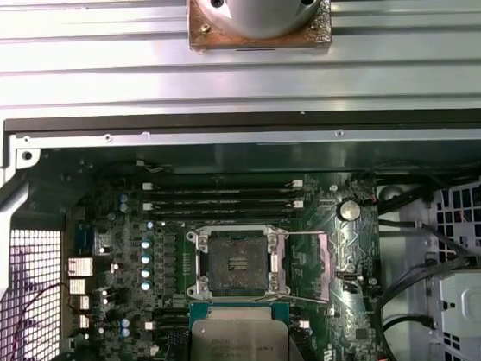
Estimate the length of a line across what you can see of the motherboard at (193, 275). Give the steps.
Actual size: about 29.9 cm
Edges: (70, 275), (378, 275)
Size in pixels = 378 - 70 = 308 px
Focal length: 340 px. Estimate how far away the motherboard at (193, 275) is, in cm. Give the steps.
Distance from the camera = focal length * actual size / size in pixels = 340 * 29.9 / 308 = 33.0 cm
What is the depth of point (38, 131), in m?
0.206
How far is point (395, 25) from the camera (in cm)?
38.0
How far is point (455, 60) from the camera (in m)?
0.373
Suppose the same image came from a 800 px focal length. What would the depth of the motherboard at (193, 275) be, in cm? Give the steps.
Distance from the camera = focal length * actual size / size in pixels = 800 * 29.9 / 308 = 77.7 cm
